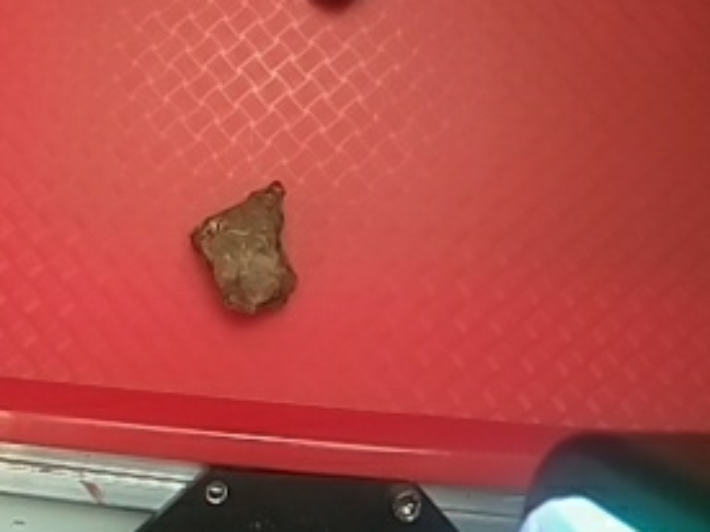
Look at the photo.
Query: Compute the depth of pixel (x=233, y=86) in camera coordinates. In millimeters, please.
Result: 297 millimeters
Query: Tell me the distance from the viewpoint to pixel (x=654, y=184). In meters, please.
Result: 0.321 meters
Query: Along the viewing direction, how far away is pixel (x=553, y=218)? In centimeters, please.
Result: 31.4 centimeters
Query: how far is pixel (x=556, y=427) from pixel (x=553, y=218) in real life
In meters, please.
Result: 0.072 meters
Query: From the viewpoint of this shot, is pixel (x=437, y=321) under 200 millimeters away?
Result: nope
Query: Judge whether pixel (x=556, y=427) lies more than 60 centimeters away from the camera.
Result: nope
